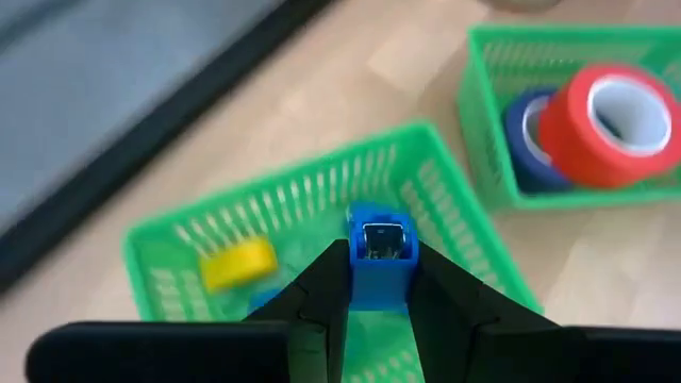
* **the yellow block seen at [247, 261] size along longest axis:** 40 millimetres
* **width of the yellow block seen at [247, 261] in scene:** 19 millimetres
